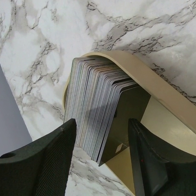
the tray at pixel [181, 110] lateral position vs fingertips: right 6cm
